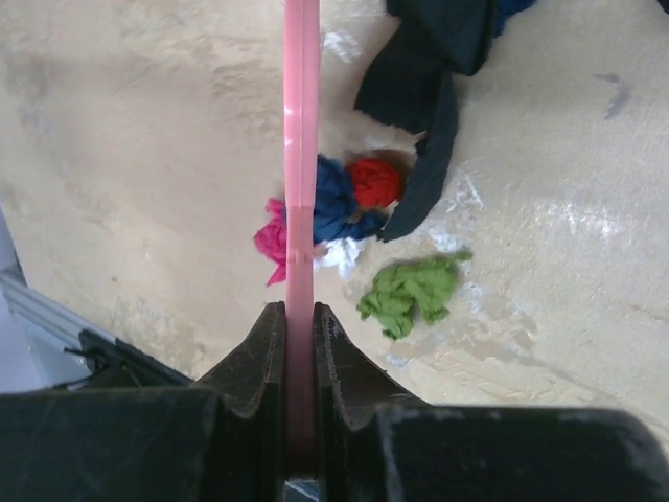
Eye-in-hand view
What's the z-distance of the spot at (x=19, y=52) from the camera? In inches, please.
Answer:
15.9 in.
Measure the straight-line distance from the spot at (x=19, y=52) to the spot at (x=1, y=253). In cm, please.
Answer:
35.8 cm.
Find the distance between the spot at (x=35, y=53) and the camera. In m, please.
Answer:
0.393 m.
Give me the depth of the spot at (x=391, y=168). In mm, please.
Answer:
261 mm.
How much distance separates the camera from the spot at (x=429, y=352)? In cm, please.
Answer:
31.2 cm.
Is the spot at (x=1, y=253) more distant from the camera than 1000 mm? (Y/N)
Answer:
N.
